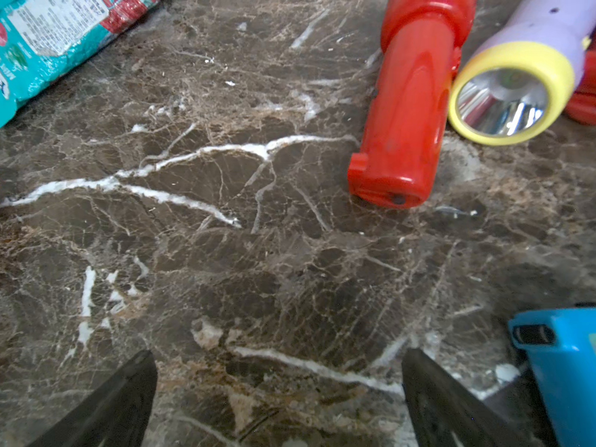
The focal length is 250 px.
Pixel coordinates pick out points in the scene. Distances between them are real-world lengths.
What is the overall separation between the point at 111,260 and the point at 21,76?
0.148 metres

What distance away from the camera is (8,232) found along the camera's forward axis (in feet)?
0.472

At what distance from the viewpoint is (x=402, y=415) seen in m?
0.114

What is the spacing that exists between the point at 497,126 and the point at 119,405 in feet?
0.635

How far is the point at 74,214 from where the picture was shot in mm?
146

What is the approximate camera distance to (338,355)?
121 mm

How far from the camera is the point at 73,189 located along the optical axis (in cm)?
15.1

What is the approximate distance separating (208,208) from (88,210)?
0.255 feet

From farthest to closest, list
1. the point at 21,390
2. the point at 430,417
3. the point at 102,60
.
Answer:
the point at 102,60
the point at 21,390
the point at 430,417

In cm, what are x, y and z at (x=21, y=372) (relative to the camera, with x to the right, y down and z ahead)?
(-14.6, 7.4, 12.1)

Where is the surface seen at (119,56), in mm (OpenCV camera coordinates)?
(-139, -121, 183)

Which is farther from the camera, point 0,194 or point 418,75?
point 0,194

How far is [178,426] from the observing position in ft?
0.373

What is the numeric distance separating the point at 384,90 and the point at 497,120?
0.060m

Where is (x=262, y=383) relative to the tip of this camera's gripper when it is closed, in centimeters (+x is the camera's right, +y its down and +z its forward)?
(-1.0, 2.1, 2.3)

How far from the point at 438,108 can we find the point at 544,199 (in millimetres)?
75

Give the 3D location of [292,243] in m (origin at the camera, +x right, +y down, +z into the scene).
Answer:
(-0.004, 0.010, 0.137)

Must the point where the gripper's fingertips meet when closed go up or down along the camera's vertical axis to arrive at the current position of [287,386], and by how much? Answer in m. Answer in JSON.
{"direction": "down", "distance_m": 0.021}

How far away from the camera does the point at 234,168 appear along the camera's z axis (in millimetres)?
152

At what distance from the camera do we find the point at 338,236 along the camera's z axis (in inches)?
5.42

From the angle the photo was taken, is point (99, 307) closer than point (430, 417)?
No

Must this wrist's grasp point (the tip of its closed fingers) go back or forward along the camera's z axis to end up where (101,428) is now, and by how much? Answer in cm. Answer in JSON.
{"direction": "back", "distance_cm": 3.2}

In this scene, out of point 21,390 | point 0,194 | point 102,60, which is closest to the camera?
point 21,390

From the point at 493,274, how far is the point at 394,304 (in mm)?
50

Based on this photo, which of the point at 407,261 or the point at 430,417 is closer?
the point at 430,417

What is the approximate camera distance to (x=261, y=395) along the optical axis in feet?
0.383

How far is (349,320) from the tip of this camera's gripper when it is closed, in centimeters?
4.5
